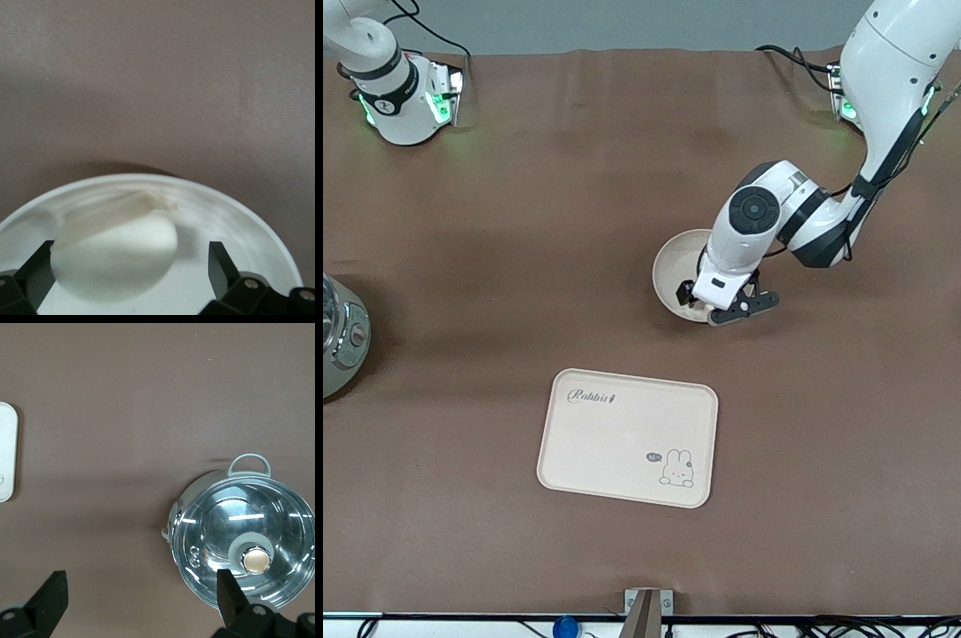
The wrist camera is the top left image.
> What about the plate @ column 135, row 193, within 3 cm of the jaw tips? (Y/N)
N
